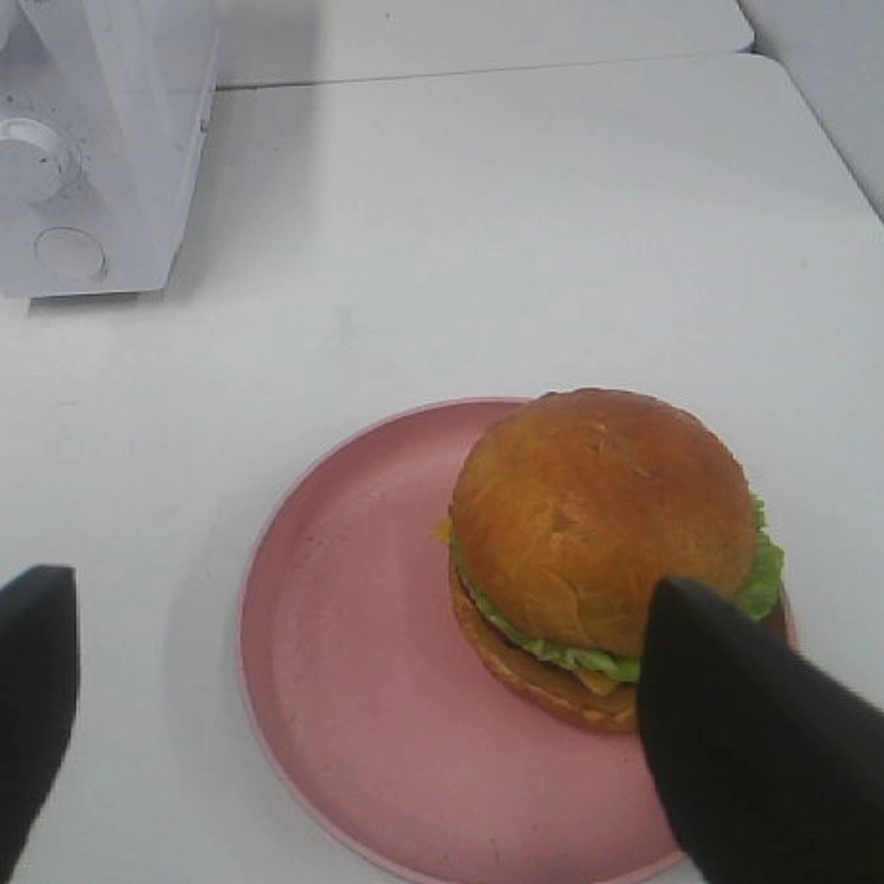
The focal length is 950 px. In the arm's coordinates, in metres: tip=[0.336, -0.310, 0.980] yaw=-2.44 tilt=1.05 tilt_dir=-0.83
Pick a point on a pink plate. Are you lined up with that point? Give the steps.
Pink plate: pixel (350, 676)
Spot straight below the gripper: below the picture
Error right in the picture: about -0.019 m
Error up in the picture: about 0.096 m
Picture right, in the arm's axes = (cos(yaw), sin(yaw)) = (cos(-2.44), sin(-2.44)) = (-0.764, -0.645)
Picture up, in the arm's axes = (-sin(yaw), cos(yaw)) = (0.645, -0.764)
Move = error right * picture right + error up * picture up = -0.019 * (-0.764, -0.645) + 0.096 * (0.645, -0.764) = (0.076, -0.061) m
Target = tip + move = (0.336, -0.310) + (0.076, -0.061) = (0.412, -0.371) m
Length of the move = sqrt(0.076^2 + (-0.061)^2) = 0.097 m
Lined up (within 0.02 m)? 0.097 >= 0.02, so no
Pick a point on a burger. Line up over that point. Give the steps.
Burger: pixel (604, 522)
Spot straight below the gripper: below the picture
Error right in the picture: about 0.070 m
Error up in the picture: about 0.107 m
Picture right, in the arm's axes = (cos(yaw), sin(yaw)) = (cos(-2.44), sin(-2.44)) = (-0.764, -0.645)
Picture up, in the arm's axes = (-sin(yaw), cos(yaw)) = (0.645, -0.764)
Move = error right * picture right + error up * picture up = 0.070 * (-0.764, -0.645) + 0.107 * (0.645, -0.764) = (0.016, -0.127) m
Target = tip + move = (0.336, -0.310) + (0.016, -0.127) = (0.352, -0.437) m
Length of the move = sqrt(0.016^2 + (-0.127)^2) = 0.128 m
Lined up to begin with (within 0.02 m)? 0.128 >= 0.02, so no
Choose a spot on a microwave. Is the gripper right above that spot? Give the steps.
Microwave: pixel (121, 83)
Spot straight below the gripper: below the picture
Error right in the picture: about -0.121 m
Error up in the picture: about 0.357 m
Picture right, in the arm's axes = (cos(yaw), sin(yaw)) = (cos(-2.44), sin(-2.44)) = (-0.764, -0.645)
Picture up, in the arm's axes = (-sin(yaw), cos(yaw)) = (0.645, -0.764)
Move = error right * picture right + error up * picture up = -0.121 * (-0.764, -0.645) + 0.357 * (0.645, -0.764) = (0.323, -0.195) m
Target = tip + move = (0.336, -0.310) + (0.323, -0.195) = (0.659, -0.505) m
Length of the move = sqrt(0.323^2 + (-0.195)^2) = 0.377 m
Lined up (within 0.02 m)? 0.377 >= 0.02, so no
